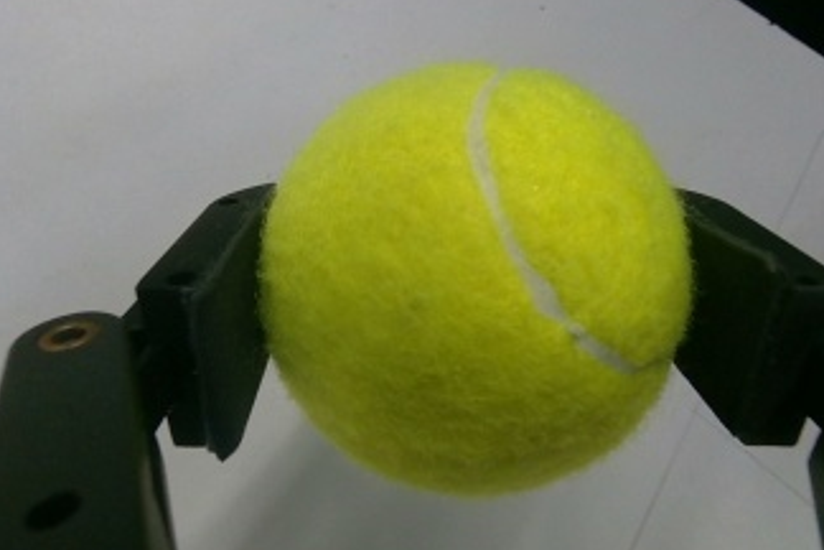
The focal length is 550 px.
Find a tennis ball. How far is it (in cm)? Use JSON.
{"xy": [474, 266], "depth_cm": 5.4}
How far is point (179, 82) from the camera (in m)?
0.201
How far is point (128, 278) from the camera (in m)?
0.165
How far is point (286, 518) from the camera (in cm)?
14.6
